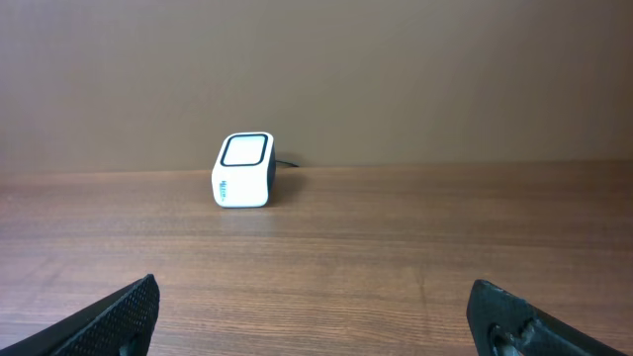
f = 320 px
**Question:** distance from camera to point (25, 316)?
**Answer:** 33.9 cm from the camera.

**Question:** Please estimate how far point (239, 128) lies from point (248, 196).
**Answer:** They're about 18.2 cm apart.

**Question:** What's the distance between point (25, 316) and point (289, 50)?
**Answer:** Roughly 50.1 cm in a straight line.

**Question:** If I'm looking through this camera, how far away is point (282, 281)?
**Answer:** Looks like 35.8 cm.

**Question:** Can you tell how far point (289, 50) is from the camera?
**Answer:** Looks like 55.4 cm.

**Question:** Which object has the greater depth, point (239, 128) or point (285, 226)?
**Answer:** Point (239, 128) is more distant.

